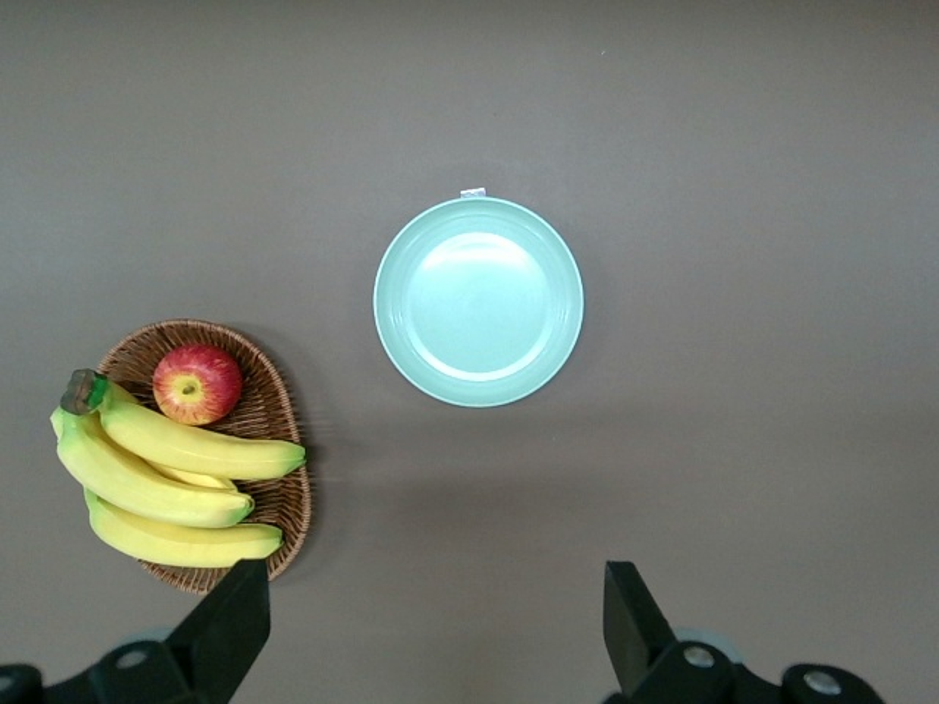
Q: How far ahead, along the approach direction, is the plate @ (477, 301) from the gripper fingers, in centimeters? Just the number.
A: 39.4
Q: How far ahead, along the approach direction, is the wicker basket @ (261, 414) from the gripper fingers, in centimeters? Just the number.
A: 39.5
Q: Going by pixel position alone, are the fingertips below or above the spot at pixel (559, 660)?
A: Above
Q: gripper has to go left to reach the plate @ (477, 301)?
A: No
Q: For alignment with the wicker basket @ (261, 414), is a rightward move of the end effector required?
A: No
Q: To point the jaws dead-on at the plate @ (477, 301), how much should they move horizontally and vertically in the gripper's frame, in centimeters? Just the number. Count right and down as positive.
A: 1.3, -8.3
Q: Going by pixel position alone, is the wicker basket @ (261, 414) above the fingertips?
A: Yes
